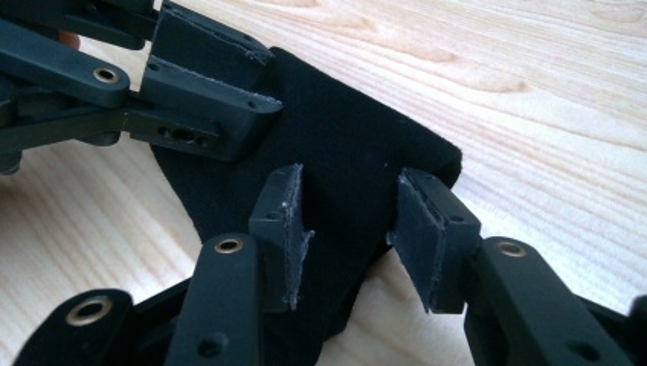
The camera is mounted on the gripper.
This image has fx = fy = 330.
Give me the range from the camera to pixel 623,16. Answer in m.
0.157
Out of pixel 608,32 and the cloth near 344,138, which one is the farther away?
pixel 608,32
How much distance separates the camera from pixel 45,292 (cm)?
12.7
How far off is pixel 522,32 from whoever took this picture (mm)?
160
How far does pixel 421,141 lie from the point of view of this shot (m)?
0.095
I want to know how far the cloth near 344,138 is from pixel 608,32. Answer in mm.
147
